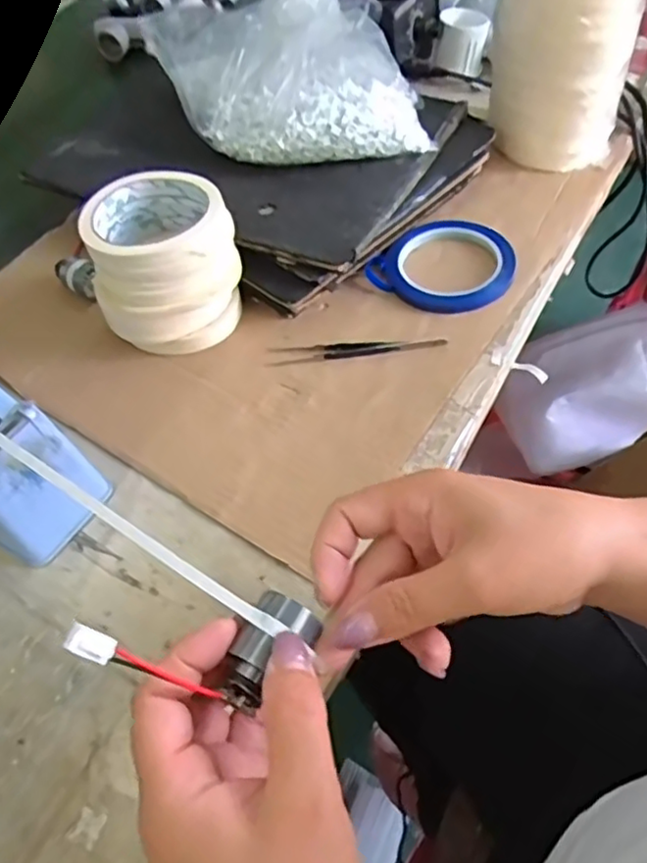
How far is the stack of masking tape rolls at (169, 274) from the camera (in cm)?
47.7
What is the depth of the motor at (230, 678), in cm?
22.6
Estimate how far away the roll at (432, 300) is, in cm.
51.7
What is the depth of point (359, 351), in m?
0.473
